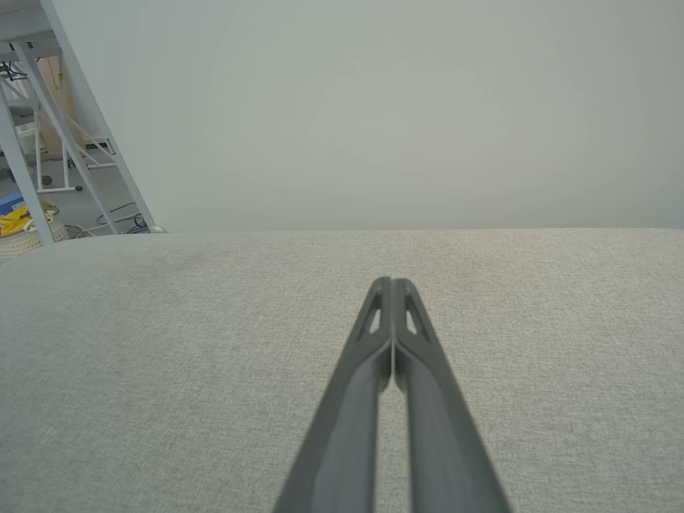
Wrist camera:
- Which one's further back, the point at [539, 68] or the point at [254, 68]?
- the point at [254, 68]
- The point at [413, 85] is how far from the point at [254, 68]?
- approx. 27.4 centimetres
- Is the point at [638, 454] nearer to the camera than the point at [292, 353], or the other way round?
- the point at [638, 454]
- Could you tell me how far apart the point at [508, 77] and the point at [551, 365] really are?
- approx. 44.8 centimetres
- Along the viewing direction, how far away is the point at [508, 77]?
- approx. 49.8 centimetres
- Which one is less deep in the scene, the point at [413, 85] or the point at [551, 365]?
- the point at [551, 365]
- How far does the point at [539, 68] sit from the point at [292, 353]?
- approx. 52.3 centimetres
